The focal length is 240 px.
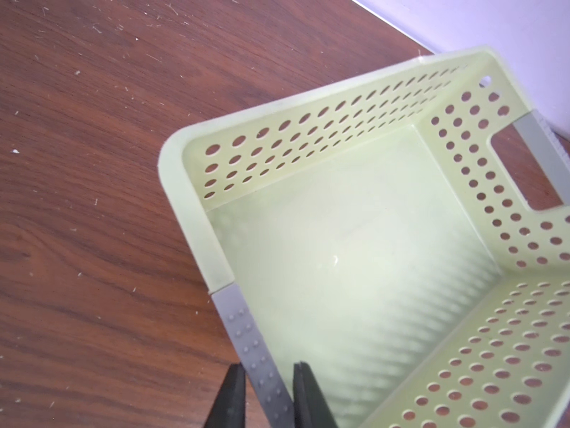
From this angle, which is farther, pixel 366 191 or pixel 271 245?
pixel 366 191

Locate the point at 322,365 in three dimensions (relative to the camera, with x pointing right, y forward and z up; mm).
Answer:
(28, 176, -107)

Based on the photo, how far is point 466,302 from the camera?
9.43 inches

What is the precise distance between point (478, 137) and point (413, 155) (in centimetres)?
5.6

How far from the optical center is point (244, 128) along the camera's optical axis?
0.126m

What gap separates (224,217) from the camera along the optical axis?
18.3 centimetres

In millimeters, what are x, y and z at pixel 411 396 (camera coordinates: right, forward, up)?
(95, 179, -128)

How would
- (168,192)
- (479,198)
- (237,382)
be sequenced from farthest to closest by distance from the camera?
(479,198), (168,192), (237,382)

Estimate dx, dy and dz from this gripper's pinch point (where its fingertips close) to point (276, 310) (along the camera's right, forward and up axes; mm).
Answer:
(-1, 85, -12)

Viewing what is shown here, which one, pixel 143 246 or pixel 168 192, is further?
pixel 143 246

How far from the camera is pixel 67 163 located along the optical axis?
0.161 m

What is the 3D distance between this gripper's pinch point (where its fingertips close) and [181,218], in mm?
66

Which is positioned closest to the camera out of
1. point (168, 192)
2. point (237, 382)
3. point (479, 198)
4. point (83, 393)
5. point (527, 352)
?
point (237, 382)

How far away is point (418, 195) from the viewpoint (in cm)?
26.0

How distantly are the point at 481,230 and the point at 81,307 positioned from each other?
36.6 centimetres

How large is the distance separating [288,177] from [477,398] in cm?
19.3

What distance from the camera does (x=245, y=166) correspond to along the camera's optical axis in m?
0.158

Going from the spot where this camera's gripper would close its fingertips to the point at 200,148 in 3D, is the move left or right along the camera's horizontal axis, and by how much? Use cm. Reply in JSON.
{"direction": "left", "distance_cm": 3.6}

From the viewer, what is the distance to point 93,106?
180 mm

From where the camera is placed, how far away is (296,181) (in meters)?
0.214

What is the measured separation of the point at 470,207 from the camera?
273 mm

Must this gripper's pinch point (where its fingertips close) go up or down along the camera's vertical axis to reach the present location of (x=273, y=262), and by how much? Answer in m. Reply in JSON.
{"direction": "up", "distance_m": 0.020}

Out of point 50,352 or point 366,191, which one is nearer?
point 50,352

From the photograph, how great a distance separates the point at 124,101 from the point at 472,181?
1.110ft

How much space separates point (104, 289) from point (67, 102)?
0.135 meters

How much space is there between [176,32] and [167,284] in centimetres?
21.6

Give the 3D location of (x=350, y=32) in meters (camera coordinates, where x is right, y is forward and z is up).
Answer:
(0.082, 0.324, 0.214)
